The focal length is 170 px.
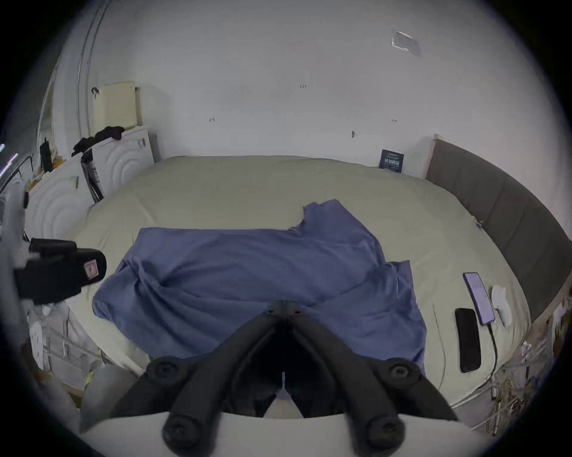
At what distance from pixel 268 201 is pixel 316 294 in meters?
0.33

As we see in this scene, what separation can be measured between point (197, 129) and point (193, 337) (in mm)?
1347

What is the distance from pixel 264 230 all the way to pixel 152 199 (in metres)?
0.52

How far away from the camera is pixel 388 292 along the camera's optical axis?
20.7 cm

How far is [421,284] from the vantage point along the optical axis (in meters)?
0.28

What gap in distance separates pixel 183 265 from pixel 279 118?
1022 mm

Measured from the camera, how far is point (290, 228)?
1.326 feet

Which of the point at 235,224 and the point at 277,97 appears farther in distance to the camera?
the point at 277,97

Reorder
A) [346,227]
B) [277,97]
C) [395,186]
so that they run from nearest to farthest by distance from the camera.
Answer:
[346,227] → [395,186] → [277,97]

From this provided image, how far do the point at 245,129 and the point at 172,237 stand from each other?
3.102 feet

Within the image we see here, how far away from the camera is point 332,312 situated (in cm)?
22.2

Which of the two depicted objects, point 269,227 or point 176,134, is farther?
point 176,134

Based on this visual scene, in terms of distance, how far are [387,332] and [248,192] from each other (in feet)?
1.75

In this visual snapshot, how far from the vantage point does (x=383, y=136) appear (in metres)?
0.88

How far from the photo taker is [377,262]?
1.042 feet

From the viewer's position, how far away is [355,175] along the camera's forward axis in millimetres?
753

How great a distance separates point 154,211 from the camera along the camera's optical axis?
0.46 metres

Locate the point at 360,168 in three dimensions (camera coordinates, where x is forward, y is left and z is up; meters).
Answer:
(0.852, -0.413, 0.336)

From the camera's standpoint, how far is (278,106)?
2.904ft

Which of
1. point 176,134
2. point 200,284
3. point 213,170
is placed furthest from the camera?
point 176,134

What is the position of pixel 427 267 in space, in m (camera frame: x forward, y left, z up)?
(0.310, -0.342, -0.095)

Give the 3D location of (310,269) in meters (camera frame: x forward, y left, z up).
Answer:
(0.306, -0.046, -0.075)

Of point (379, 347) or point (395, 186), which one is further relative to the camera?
point (395, 186)
